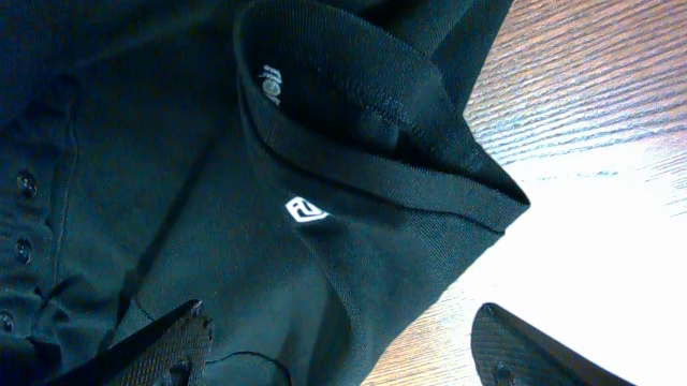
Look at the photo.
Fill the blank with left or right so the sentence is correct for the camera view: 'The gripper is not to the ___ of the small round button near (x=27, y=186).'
left
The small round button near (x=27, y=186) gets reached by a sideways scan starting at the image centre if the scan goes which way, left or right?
left
